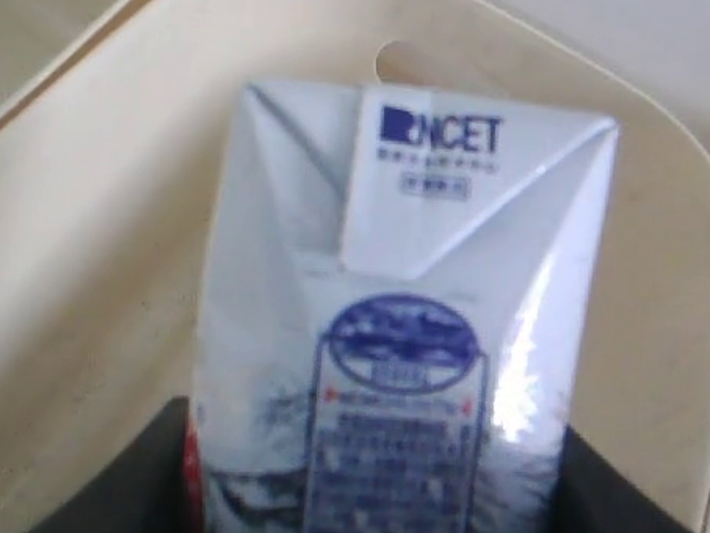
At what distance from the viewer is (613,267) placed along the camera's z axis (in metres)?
0.251

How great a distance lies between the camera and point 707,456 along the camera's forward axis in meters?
0.182

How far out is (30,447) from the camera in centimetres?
28.0

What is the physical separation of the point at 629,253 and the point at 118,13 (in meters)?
0.170

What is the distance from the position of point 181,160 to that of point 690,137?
17.1 centimetres

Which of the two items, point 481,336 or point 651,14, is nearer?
point 481,336

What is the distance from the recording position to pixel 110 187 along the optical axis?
0.803ft

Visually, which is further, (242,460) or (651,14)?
(651,14)

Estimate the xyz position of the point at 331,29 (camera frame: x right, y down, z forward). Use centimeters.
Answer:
(-0.9, -8.8, 28.6)

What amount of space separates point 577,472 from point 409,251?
33 millimetres

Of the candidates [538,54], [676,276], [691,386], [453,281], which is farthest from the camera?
[538,54]

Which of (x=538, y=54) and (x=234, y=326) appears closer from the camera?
(x=234, y=326)

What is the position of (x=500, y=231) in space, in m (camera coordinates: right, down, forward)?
(0.016, -0.004, 0.083)

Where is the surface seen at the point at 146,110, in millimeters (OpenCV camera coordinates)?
(-64, -48, 237)

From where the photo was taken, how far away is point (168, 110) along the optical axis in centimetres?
24.9

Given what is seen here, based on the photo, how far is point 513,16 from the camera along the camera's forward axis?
0.874 ft

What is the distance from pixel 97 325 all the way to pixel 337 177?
0.233 meters

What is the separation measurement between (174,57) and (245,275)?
0.553 feet

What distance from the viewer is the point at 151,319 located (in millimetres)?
311

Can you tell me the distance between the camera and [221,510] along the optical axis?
0.086 metres

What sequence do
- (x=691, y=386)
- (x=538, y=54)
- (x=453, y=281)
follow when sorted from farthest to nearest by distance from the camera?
(x=538, y=54), (x=691, y=386), (x=453, y=281)

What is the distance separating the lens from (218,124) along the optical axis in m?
0.278
